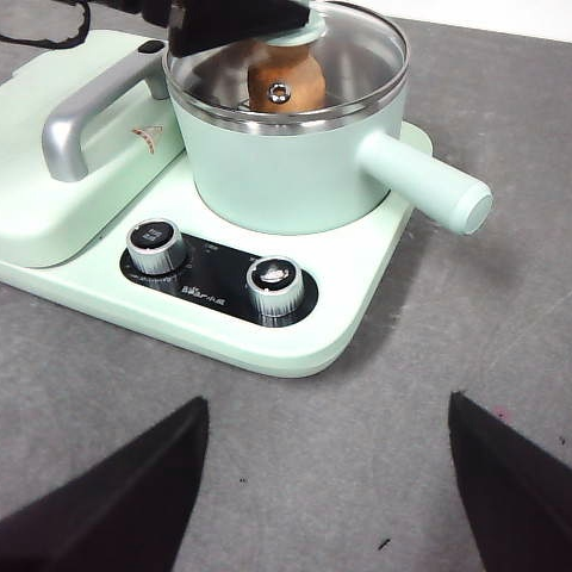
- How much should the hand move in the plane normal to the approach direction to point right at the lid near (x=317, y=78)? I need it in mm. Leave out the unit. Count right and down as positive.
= (-5, -70)
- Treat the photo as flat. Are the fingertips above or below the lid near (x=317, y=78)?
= below
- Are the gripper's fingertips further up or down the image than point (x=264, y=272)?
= down
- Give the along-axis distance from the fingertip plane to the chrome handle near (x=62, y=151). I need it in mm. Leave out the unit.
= 243
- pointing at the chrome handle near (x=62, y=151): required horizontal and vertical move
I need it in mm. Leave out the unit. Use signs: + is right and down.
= (-166, -27)
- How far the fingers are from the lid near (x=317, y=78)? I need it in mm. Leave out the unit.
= 284
